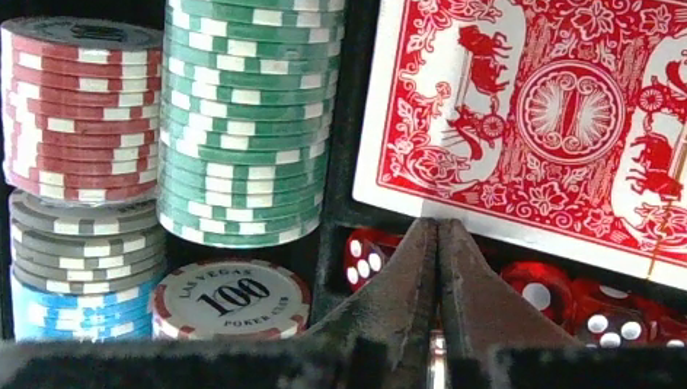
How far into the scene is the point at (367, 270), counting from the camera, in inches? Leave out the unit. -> 6
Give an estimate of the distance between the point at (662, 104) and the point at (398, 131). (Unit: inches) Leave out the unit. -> 2
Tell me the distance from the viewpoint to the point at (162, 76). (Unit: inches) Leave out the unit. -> 6
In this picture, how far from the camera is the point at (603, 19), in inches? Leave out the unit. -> 5
